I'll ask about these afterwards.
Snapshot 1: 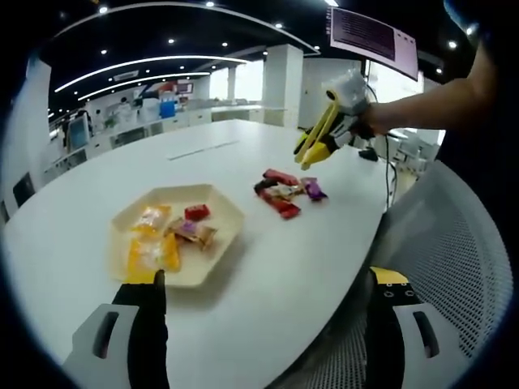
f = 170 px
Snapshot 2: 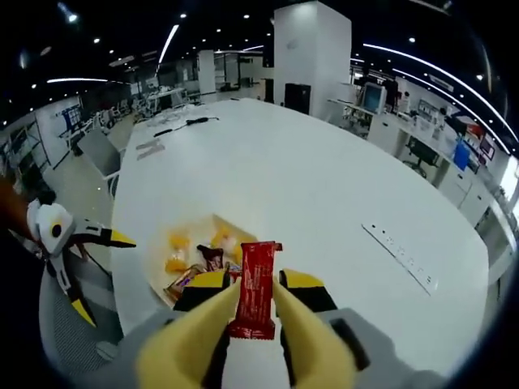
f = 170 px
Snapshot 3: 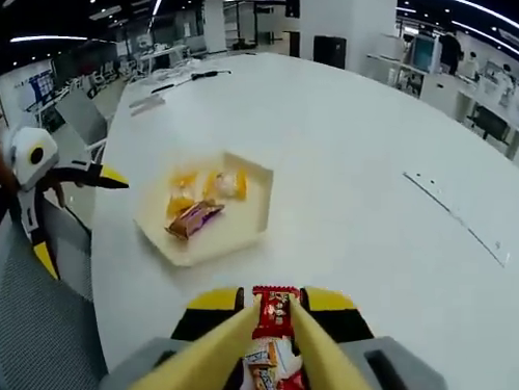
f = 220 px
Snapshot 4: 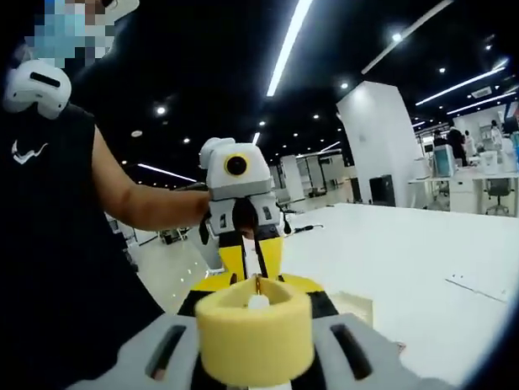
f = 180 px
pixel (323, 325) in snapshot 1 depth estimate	13.1 centimetres
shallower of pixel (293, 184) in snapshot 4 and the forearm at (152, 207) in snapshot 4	the forearm at (152, 207) in snapshot 4
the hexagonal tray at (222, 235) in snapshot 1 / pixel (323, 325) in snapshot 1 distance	17.4 centimetres
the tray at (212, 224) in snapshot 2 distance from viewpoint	35.2 centimetres
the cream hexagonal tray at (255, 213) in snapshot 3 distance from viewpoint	31.3 centimetres
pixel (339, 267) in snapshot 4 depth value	59.8 centimetres
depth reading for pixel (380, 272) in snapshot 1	8.6 centimetres
